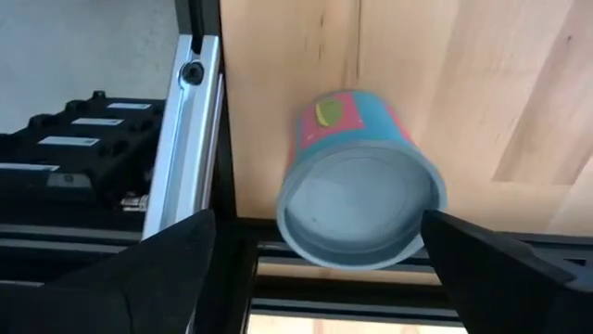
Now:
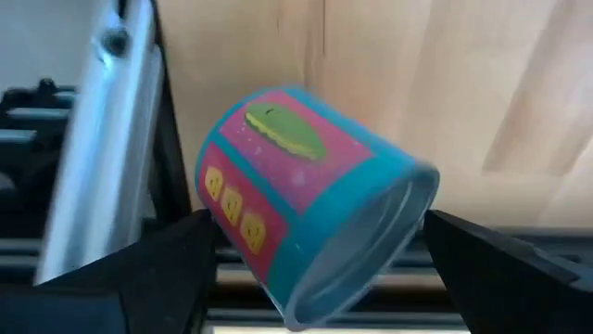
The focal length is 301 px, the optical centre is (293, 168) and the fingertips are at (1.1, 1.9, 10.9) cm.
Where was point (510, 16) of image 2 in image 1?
[518, 48]
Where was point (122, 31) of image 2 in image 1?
[198, 63]
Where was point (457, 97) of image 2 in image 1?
[471, 114]
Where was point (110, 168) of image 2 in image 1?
[191, 168]
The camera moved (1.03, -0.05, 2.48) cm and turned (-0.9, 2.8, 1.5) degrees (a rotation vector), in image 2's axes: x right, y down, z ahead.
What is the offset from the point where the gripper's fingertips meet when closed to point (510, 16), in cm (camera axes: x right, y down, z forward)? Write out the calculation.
Same point in image 1: (518, 48)
Lens distortion: small
With the camera's turn undone = (518, 48) rotated by (0.9, -2.8, -1.5) degrees = (494, 41)
Disparity in y = 41 - 16 = 25 px
Pixels from centre = 41 - 168 = -127 px
Depth = (focal length · move down - pixels from centre · move ahead) / disparity = (301 · (-0.05) - (-127) · 2.48) / 25 = (-15.05 - (-314.96)) / 25 = 299.91 / 25 = 12.0 cm
Right of the camera ≈ 8.8 cm
Down from the camera ≈ -6.1 cm
From the fingertips = (right, down, depth) - fingertips = (8.8, -6.1, 12.0) - (1.1, 1.9, 10.9) = (7.7, -8.0, 1.1) cm
Between the fingers? no
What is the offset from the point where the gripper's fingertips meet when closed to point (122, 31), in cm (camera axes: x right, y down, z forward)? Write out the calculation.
Same point in image 1: (198, 63)
Lens distortion: small
With the camera's turn undone = (198, 63) rotated by (0.9, -2.8, -1.5) degrees = (178, 59)
Disparity in x = 178 - 122 = 56 px
Pixels from centre = 178 - 293 = -115 px
Depth = (focal length · move right - pixels from centre · move ahead) / disparity = (301 · 1.03 - (-115) · 2.48) / 56 = (310.03 - (-285.2)) / 56 = 595.23 / 56 = 10.6 cm
Right of the camera = (x - centre x) · depth / focal length = (122 - 293) · 10.6 / 301 = -6.0 cm
Down from the camera = (y - centre y) · depth / focal length = (31 - 168) · 10.6 / 301 = -4.8 cm
From the fingertips = (right, down, depth) - fingertips = (-6.0, -4.8, 10.6) - (1.1, 1.9, 10.9) = (-7.1, -6.7, -0.3) cm
Between the fingers? no
